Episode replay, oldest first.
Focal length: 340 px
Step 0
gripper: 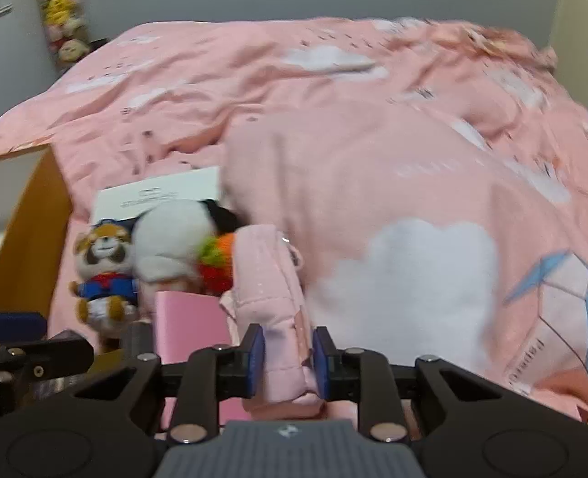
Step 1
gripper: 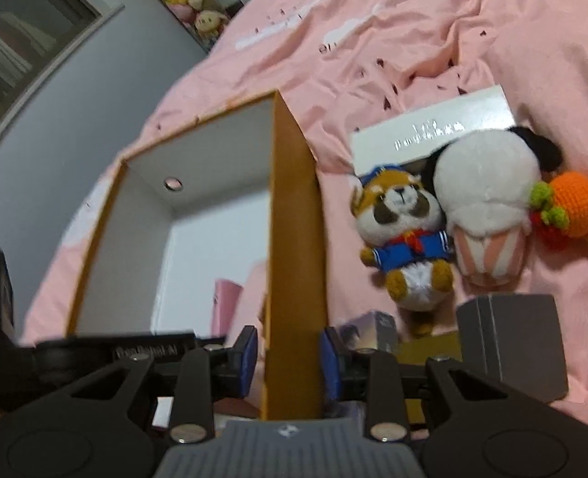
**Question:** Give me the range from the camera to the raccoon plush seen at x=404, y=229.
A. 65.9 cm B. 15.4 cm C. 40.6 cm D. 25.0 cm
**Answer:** D.

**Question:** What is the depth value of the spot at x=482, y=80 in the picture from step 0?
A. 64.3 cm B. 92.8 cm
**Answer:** A.

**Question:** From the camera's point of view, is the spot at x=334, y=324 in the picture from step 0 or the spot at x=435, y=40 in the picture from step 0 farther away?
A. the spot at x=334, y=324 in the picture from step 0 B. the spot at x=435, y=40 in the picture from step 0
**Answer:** B.

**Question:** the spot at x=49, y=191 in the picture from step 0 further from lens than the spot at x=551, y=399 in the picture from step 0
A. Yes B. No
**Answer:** A.

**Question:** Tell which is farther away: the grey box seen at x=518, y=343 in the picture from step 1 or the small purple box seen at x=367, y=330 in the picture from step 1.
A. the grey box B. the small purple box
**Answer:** B.

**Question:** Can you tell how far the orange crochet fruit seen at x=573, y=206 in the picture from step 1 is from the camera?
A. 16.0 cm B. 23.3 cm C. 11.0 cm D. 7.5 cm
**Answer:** A.

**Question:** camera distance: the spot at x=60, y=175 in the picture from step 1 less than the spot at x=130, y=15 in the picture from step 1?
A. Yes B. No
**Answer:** A.

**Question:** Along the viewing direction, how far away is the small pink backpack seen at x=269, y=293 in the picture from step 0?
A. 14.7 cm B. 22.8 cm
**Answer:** A.

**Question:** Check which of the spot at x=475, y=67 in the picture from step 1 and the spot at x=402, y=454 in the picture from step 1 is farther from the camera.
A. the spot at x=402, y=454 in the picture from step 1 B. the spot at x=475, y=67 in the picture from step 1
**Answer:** B.

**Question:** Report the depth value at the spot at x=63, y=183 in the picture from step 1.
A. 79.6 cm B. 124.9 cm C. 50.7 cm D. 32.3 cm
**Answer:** B.

